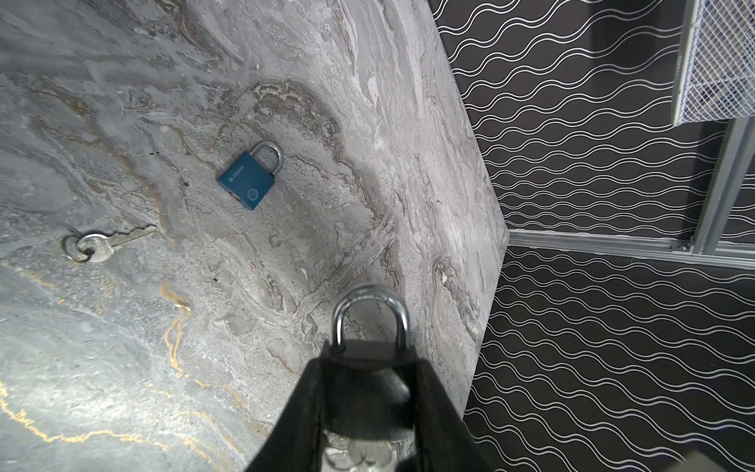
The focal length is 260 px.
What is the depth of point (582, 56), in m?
0.456
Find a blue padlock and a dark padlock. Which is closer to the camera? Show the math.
Blue padlock: at (247, 181), depth ≈ 23.4 cm
Dark padlock: at (368, 369), depth ≈ 7.8 cm
Comparison: 7.8 < 23.4
Closer to the camera: dark padlock
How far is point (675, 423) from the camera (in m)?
0.480
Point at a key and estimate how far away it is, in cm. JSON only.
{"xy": [98, 244], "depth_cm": 17.8}
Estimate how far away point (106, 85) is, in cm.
17.8
